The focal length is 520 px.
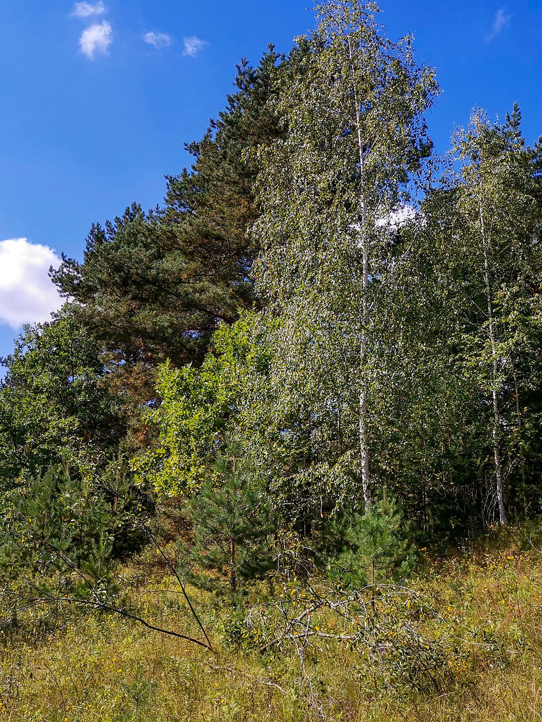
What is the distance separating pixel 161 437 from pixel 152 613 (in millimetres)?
6440

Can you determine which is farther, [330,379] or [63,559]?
[330,379]

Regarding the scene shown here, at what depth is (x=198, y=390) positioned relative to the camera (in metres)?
15.3

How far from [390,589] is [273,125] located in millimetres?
14338

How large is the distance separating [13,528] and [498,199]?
14813 mm

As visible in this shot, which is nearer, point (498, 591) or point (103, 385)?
point (498, 591)

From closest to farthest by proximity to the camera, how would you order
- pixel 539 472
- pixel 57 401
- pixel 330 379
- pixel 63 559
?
pixel 63 559, pixel 330 379, pixel 539 472, pixel 57 401

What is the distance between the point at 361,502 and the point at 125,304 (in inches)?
507

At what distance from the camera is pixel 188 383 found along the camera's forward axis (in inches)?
611

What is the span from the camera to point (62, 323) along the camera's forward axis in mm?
20521

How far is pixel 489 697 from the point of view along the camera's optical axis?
506cm

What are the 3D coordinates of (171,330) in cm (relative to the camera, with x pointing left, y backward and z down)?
(361, -1913, -119)

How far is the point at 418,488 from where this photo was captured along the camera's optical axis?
13.7 metres

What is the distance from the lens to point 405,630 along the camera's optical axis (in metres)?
5.74

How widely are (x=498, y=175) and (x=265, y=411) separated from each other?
9.21 m

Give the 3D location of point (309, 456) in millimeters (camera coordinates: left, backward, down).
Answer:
(-804, -11272, 1909)

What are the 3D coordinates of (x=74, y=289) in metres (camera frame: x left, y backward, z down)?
(8.59, -22.95, -3.21)

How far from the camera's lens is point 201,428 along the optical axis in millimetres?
14898

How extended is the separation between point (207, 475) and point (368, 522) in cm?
504

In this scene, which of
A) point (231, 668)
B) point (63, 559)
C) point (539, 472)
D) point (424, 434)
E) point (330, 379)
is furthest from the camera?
point (539, 472)

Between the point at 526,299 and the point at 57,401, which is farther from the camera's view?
the point at 57,401

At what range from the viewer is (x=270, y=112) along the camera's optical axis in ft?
54.1

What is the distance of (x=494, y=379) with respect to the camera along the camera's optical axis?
517 inches
